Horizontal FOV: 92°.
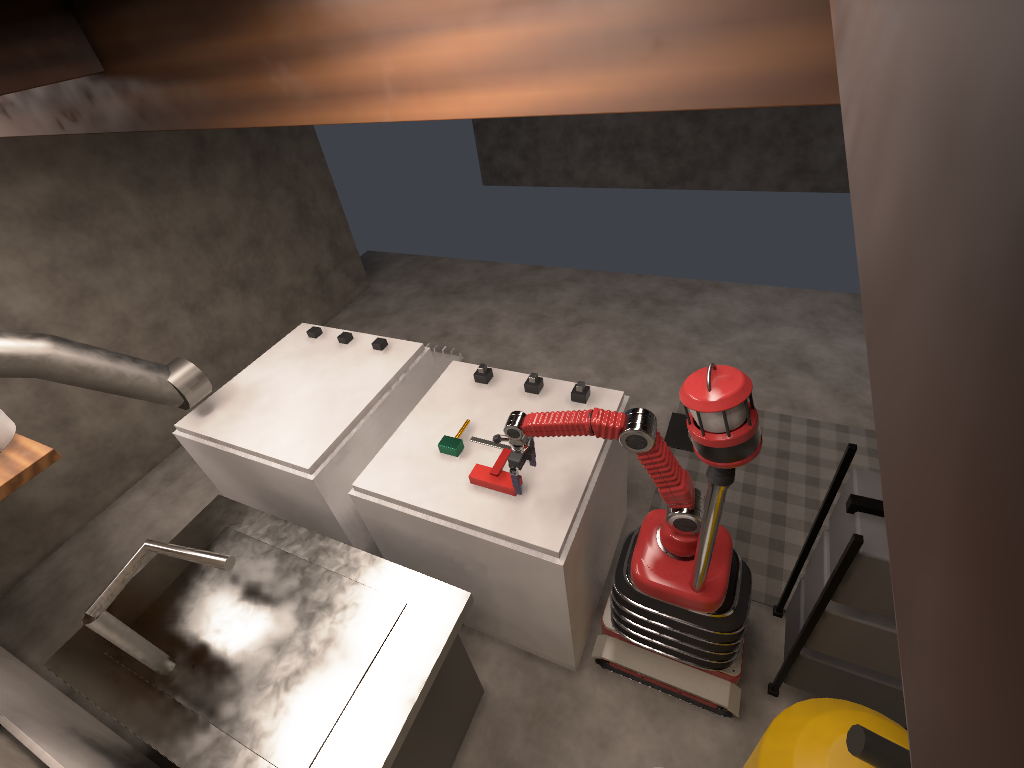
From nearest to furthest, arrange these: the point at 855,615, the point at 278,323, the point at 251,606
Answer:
1. the point at 855,615
2. the point at 251,606
3. the point at 278,323

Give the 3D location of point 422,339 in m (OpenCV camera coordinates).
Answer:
(-0.827, -0.411, 4.600)

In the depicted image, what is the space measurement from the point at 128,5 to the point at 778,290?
15.696ft

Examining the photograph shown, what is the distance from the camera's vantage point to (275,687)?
162.8 cm

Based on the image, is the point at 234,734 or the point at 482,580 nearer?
the point at 234,734

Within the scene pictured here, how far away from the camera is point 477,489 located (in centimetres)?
194.9

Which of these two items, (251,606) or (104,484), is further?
(104,484)

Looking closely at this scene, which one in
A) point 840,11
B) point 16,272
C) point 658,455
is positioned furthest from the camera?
point 16,272

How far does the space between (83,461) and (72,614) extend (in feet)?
3.199

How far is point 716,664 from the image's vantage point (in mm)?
2005

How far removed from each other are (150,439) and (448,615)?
314.8cm

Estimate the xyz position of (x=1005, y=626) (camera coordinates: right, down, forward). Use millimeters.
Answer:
(23, 12, 24)

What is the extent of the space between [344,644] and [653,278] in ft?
13.790

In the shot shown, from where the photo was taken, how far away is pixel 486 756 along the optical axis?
2102 mm

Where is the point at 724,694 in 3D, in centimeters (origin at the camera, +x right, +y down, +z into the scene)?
(86.5, 126.4, 202.7)

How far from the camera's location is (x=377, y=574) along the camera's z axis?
1.904m

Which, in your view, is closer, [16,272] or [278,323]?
[16,272]

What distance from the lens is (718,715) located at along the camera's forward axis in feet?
6.905

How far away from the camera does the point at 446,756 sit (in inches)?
79.29

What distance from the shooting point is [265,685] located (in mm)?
1637

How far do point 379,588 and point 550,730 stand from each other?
1023mm

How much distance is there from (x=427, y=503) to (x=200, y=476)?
101.20 inches

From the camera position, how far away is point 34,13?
0.638m
